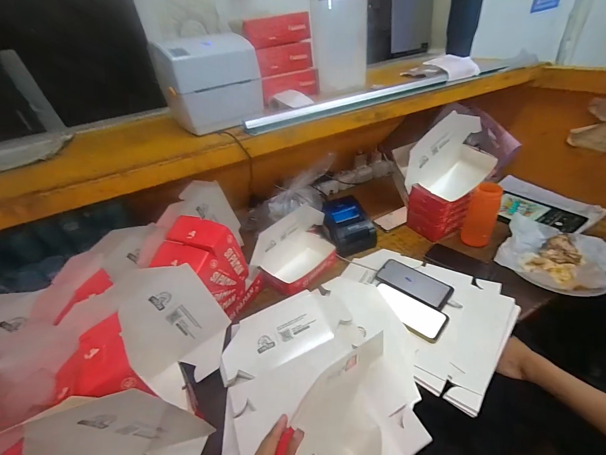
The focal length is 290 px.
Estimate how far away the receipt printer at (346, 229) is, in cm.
89.9
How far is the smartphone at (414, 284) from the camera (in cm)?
70.8
